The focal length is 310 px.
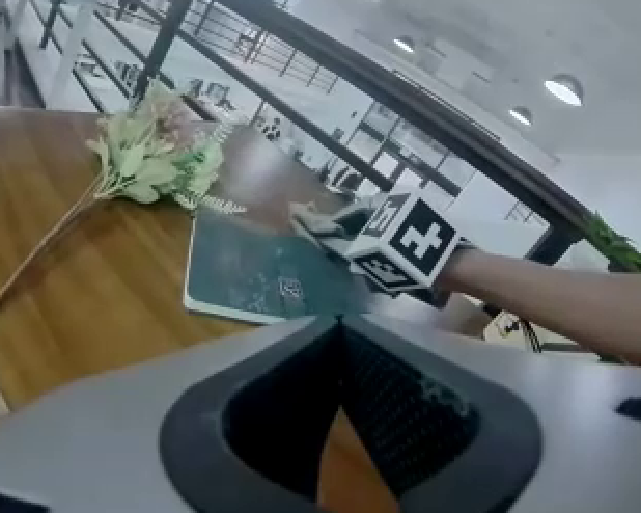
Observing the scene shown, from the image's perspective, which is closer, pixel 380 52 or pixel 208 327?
pixel 208 327

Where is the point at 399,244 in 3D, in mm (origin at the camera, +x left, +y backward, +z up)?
(-67, -266, 9)

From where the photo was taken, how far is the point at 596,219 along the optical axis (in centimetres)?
38.4

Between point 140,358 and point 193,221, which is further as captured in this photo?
point 193,221

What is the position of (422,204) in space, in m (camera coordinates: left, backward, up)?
(-0.090, -0.266, 0.043)

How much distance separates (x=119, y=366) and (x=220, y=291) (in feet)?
0.355

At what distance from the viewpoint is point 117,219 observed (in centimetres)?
28.9

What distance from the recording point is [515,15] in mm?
2803

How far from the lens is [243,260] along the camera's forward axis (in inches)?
13.20

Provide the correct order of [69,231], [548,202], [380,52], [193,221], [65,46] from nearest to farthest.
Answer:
[69,231]
[193,221]
[548,202]
[65,46]
[380,52]

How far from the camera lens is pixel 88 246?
249 mm

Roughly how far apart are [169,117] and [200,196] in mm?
104

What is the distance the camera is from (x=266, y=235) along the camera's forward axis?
39.0 cm

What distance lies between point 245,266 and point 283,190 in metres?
0.243

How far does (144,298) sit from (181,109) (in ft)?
0.733

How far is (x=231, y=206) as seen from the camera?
39.8 cm

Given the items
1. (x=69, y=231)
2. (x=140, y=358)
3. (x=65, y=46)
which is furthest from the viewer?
(x=65, y=46)

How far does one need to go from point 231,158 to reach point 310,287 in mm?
294

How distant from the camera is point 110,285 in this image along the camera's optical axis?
0.241 metres

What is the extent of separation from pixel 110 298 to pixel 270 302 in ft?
0.465

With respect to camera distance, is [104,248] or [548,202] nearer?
[104,248]

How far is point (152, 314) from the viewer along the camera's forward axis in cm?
24.8

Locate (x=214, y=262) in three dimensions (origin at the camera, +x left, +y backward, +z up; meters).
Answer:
(0.104, -0.311, -0.009)
